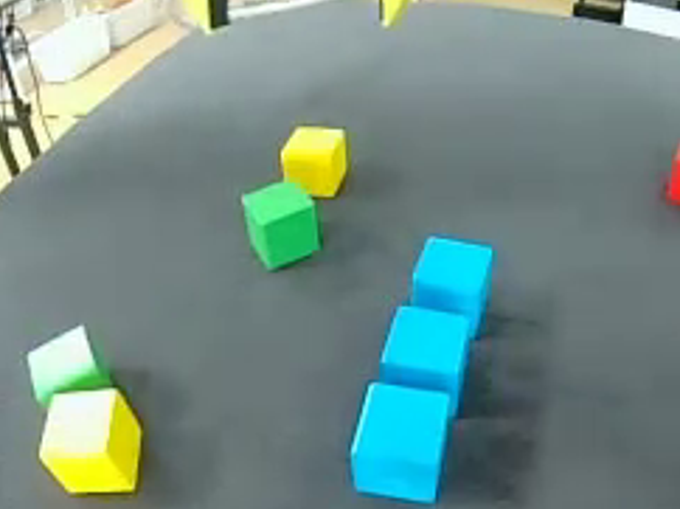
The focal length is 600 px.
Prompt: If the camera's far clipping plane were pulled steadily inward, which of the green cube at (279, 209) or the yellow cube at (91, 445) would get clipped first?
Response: the green cube

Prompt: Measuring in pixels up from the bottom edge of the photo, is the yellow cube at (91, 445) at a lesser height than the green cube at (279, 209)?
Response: yes

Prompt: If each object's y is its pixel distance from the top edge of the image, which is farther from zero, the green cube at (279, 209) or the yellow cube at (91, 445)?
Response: the yellow cube

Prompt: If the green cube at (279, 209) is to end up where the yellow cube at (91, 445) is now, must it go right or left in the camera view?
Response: left

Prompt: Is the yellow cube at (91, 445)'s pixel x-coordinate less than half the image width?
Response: yes

